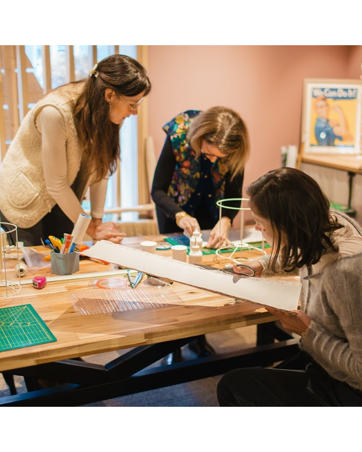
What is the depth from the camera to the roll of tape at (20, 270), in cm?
167.5
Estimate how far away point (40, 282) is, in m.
1.582
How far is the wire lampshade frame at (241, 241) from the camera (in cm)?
199.2
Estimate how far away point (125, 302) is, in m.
1.522
